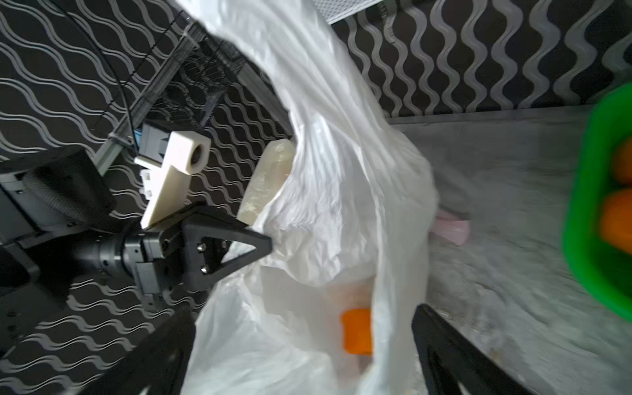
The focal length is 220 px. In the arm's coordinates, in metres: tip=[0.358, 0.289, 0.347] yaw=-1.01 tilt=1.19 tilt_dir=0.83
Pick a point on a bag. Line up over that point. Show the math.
Bag: pixel (325, 171)
Where the gripper would land: (437, 358)
Offset right in the picture: about -0.007 m
Offset up in the picture: about 0.112 m
Picture right, in the arm's axes = (cos(yaw), sin(yaw)) = (cos(-1.01), sin(-1.01)) = (0.532, -0.847)
Picture up, in the arm's axes = (-sin(yaw), cos(yaw)) = (0.847, 0.532)
Move = offset right * picture right + offset up * picture up = -0.007 * (0.532, -0.847) + 0.112 * (0.847, 0.532) = (0.091, 0.066) m
Target = tip + move = (0.358, 0.289) + (0.091, 0.066) = (0.449, 0.355) m
Length of the move = sqrt(0.091^2 + 0.066^2) = 0.112 m
Lined up to begin with (within 0.02 m)? 0.112 >= 0.02, so no
